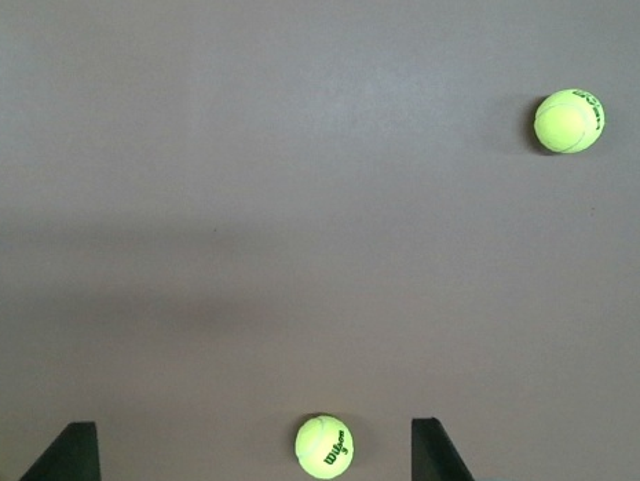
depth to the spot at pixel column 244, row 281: 24.5 inches
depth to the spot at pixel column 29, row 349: 24.3 inches
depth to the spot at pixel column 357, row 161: 23.9 inches
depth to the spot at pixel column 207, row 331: 24.8 inches
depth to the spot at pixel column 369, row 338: 25.4 inches
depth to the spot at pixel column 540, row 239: 25.1 inches
